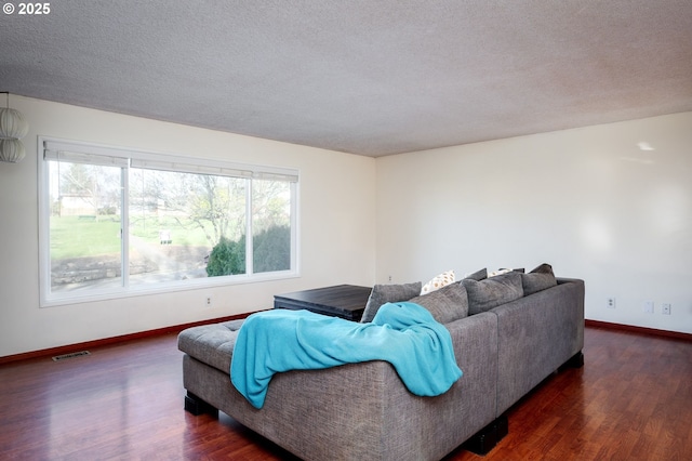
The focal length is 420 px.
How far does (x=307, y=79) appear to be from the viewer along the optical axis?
328cm

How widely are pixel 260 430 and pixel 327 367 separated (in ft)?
2.22

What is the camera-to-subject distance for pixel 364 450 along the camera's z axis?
1697 mm

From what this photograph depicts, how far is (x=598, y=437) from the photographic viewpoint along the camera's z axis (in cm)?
236

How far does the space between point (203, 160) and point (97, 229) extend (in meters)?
1.36

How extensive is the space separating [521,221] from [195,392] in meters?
4.37

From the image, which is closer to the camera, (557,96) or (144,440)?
(144,440)

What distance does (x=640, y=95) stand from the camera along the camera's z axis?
369cm

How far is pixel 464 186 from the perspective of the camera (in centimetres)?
595

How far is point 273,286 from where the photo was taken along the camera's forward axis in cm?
572

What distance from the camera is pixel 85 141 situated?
4078mm

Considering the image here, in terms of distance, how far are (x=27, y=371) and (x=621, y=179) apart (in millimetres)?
5977

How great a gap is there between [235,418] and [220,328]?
624 mm

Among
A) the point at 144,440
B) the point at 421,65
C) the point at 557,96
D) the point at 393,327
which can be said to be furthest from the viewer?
the point at 557,96

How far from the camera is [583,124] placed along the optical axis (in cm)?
477

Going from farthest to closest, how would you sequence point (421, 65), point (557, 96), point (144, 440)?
point (557, 96)
point (421, 65)
point (144, 440)

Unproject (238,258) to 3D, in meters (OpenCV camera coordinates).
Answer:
(-1.40, 0.36, 5.48)

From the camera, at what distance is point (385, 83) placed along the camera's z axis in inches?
133

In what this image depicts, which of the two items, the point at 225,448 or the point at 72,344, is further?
the point at 72,344

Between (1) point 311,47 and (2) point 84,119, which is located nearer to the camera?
(1) point 311,47

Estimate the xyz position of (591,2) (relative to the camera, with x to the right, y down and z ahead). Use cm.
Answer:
(125, -115, 214)

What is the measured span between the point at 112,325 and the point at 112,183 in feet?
4.75

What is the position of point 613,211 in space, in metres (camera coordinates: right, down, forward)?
(2.98, -0.21, 4.70)
